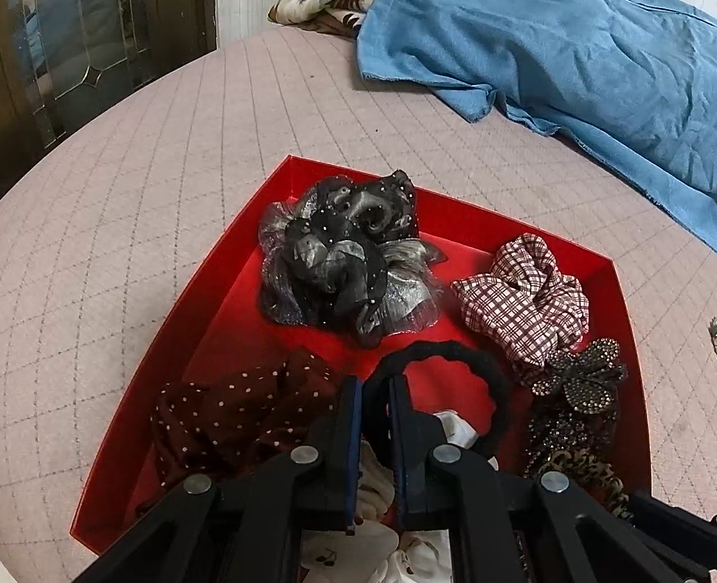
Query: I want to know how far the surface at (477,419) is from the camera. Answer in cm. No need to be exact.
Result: About 15 cm
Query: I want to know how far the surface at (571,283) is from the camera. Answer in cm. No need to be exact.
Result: About 18 cm
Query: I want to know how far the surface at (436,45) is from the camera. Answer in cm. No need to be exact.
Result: About 38 cm
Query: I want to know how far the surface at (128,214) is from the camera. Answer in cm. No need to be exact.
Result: About 22 cm
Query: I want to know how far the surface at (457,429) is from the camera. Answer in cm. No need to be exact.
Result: About 12 cm
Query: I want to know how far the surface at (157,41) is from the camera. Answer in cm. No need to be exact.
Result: About 61 cm
